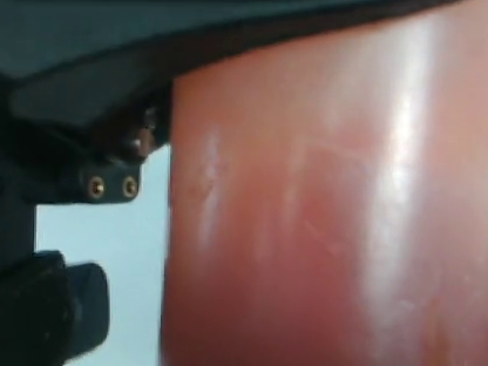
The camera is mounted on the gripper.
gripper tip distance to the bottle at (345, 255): 38 mm
